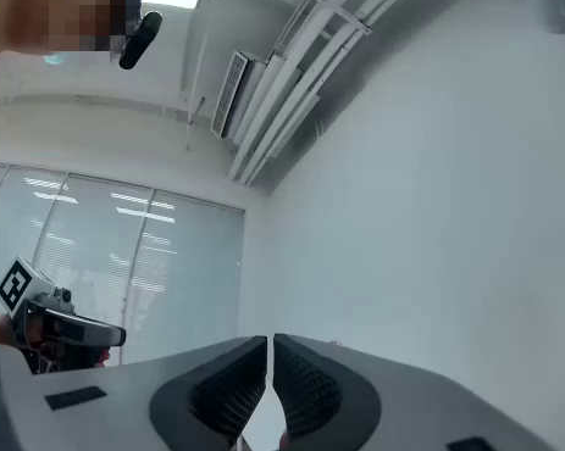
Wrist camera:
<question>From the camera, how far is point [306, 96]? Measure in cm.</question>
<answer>145.9 cm.</answer>
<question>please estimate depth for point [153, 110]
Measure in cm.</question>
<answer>223.7 cm.</answer>
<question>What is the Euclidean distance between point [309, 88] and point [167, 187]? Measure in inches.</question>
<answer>71.7 in.</answer>
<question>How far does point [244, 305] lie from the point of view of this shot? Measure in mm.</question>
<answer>1835 mm.</answer>
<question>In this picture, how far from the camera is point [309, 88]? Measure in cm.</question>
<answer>142.2 cm.</answer>
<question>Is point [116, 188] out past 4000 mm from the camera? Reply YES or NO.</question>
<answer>NO.</answer>
